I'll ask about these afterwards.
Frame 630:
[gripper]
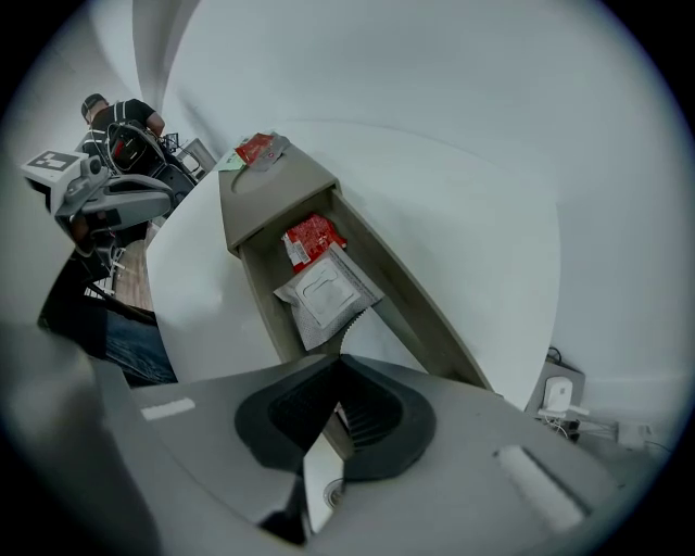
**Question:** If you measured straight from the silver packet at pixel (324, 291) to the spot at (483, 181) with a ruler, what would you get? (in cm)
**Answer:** 29.0

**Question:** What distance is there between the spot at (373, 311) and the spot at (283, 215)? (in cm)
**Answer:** 12.3

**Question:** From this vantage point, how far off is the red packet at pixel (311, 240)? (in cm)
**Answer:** 16.9

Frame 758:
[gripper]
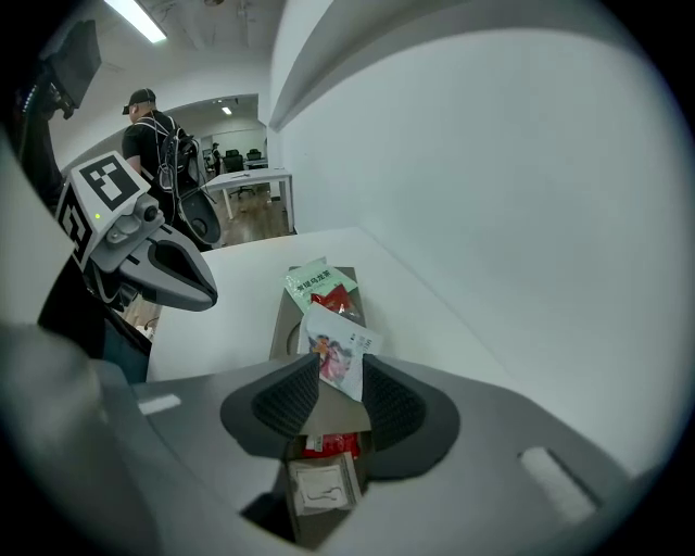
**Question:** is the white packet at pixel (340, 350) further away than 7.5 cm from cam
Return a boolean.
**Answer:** True

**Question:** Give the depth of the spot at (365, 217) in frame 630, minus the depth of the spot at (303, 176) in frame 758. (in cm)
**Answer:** -103.0

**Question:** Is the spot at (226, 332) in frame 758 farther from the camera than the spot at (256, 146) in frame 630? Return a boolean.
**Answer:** True

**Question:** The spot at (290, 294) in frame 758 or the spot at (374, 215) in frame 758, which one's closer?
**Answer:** spot at (290, 294) in frame 758

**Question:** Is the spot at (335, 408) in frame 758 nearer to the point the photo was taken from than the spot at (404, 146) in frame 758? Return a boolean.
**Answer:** True

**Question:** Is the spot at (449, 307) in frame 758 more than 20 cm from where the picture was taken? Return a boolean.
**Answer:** True

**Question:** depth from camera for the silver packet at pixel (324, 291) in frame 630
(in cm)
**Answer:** 14.7

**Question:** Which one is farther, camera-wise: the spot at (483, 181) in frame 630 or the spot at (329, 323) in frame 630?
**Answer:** spot at (483, 181) in frame 630

